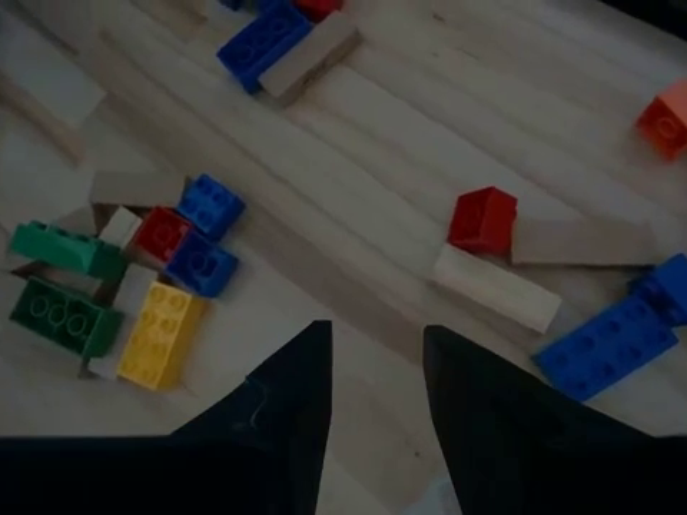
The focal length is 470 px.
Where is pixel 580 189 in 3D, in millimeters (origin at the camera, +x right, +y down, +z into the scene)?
(146, -42, 287)

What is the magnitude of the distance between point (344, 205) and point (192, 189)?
0.103 meters

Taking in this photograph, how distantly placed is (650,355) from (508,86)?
18.6 cm

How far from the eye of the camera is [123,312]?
12.00 inches

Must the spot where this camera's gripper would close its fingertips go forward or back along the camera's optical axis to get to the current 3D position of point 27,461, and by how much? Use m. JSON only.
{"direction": "back", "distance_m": 0.075}

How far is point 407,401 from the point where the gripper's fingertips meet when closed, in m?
0.182

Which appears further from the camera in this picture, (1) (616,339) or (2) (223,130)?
(2) (223,130)

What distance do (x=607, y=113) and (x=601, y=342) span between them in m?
0.148

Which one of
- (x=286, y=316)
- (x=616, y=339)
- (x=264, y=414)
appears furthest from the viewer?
(x=286, y=316)

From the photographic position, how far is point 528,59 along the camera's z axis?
314mm

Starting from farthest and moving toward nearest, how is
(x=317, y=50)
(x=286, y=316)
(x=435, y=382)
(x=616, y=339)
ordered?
(x=317, y=50) → (x=286, y=316) → (x=616, y=339) → (x=435, y=382)

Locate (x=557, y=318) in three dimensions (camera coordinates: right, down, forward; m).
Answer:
(0.125, 0.036, 0.273)

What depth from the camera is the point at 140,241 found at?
0.309 m

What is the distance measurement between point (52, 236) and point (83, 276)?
1.47 inches

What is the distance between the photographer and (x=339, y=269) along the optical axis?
30.3cm

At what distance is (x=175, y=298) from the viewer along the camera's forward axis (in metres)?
0.297

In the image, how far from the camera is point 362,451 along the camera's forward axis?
10.77 inches

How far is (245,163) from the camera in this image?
0.334m

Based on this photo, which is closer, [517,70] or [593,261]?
[593,261]

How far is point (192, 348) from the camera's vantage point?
30.8cm

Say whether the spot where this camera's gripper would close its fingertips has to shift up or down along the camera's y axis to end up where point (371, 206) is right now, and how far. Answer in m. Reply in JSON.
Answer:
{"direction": "up", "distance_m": 0.053}

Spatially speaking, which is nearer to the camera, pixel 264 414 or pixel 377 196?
pixel 264 414

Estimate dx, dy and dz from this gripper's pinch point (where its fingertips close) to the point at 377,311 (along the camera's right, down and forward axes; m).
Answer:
(0.011, 0.014, 0.183)

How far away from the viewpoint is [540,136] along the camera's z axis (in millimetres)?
300

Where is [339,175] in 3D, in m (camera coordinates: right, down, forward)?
(-0.003, -0.056, 0.319)

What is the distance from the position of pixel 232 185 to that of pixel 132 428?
0.177 metres

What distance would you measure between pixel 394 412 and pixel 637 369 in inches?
5.45
